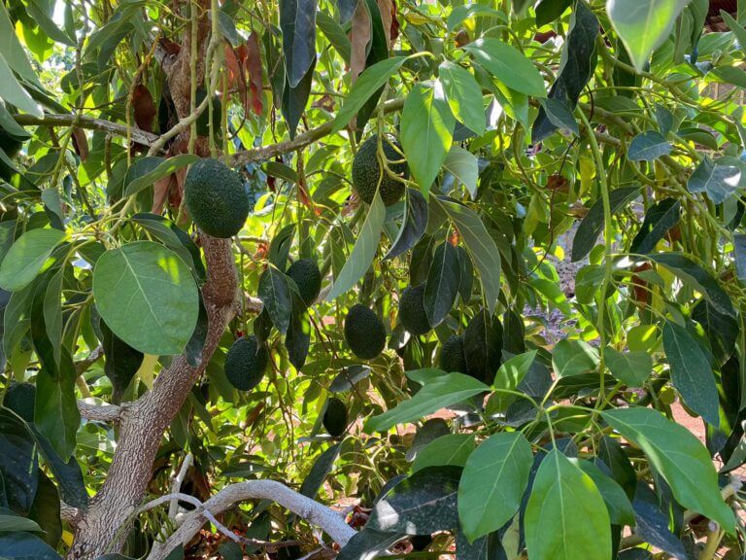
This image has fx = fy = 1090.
Identify the one closer to the camera: the green leaf near (675, 460) or the unripe avocado near (216, 198). -> The green leaf.
Along the viewing direction, how far away is the brown dried leaf near (254, 73)? -> 144 cm.
Check if the surface at (11, 468) is closer to camera than the tree branch near (86, 123). Write 1 for yes and 0 for no. -> 1
The surface at (418, 136) vs the surface at (455, 351), which is nearer the lens? -> The surface at (418, 136).
The surface at (445, 451) is how far from the camera? -> 115 cm.
What is the Euclidean distance between the unripe avocado near (216, 198) and the brown dried leaf near (254, 73)? -> 25 cm.
Find the real distance, not the image one, between the green leaf near (675, 460) and the tree branch near (86, 123). -> 92 cm.
